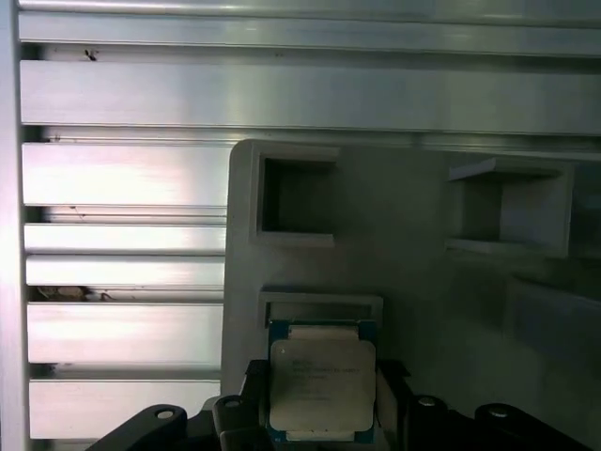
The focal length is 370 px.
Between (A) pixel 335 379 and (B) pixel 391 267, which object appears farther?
(B) pixel 391 267

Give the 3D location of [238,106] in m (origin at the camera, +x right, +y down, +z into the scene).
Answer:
(-0.030, -0.061, 0.183)

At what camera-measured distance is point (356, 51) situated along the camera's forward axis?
184 mm

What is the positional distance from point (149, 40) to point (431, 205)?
160 millimetres

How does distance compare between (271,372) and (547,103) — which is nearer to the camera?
(271,372)

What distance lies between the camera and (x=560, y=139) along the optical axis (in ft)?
0.622

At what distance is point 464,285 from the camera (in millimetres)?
184

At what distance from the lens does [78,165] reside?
0.599 ft

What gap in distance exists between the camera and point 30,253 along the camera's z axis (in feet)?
0.607

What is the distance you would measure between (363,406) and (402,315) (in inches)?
2.04

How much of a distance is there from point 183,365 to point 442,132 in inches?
6.96

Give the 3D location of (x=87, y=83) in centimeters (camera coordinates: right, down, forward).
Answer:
(-10.3, -7.2, 18.0)

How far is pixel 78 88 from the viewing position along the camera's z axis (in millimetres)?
180

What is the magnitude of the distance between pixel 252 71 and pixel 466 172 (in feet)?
0.368

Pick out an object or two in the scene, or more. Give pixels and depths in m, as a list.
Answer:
- grey tray (423,272): 0.183 m

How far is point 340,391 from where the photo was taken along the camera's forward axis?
14.9 centimetres

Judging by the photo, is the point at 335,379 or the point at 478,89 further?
the point at 478,89

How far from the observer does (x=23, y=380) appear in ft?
0.613
